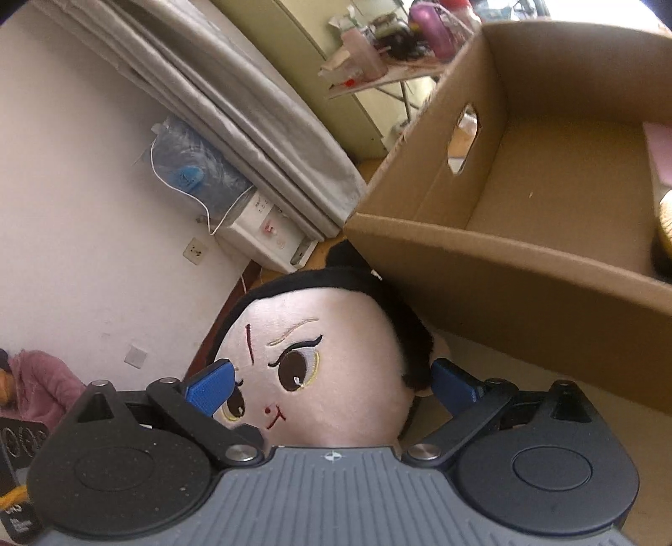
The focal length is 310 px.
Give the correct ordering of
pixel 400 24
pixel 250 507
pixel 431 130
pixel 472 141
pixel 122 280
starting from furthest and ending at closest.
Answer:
pixel 122 280
pixel 400 24
pixel 472 141
pixel 431 130
pixel 250 507

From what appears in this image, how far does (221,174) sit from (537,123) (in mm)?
968

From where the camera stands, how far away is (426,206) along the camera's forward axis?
0.20 meters

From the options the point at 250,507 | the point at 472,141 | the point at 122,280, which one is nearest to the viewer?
the point at 250,507

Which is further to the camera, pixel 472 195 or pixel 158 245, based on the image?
pixel 158 245

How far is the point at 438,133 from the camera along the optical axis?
19.5 centimetres

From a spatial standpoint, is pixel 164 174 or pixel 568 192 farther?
pixel 164 174

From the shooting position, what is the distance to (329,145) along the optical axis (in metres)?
1.03

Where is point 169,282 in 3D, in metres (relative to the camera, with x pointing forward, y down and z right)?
(1.164, -0.021, -0.673)

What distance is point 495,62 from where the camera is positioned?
227 mm

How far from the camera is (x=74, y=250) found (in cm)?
84.6

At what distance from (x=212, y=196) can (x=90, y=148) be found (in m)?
0.53

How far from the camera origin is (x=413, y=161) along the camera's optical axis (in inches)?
7.20

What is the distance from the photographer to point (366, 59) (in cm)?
69.3

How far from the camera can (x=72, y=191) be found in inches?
30.73

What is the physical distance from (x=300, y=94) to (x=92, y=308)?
123.2 cm

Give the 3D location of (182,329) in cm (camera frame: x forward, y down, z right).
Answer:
(125.8, 18.5, -66.1)

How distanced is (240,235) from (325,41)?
31.80 inches

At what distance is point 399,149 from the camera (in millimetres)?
173

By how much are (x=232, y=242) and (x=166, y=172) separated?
0.41m

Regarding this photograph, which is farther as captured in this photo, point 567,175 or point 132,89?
point 132,89

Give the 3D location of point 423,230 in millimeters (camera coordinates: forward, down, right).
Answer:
(120, -23, 36)

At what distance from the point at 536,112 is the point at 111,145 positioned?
3.984ft
